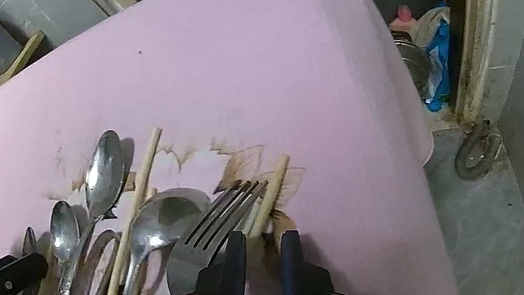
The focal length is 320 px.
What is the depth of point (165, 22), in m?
0.24
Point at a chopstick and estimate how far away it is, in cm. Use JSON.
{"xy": [142, 174], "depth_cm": 18.4}
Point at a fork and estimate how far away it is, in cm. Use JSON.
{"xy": [197, 249], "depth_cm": 13.5}
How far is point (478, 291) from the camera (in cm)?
61.3
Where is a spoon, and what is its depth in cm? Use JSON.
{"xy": [168, 214], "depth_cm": 15.3}
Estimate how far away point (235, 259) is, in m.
0.10
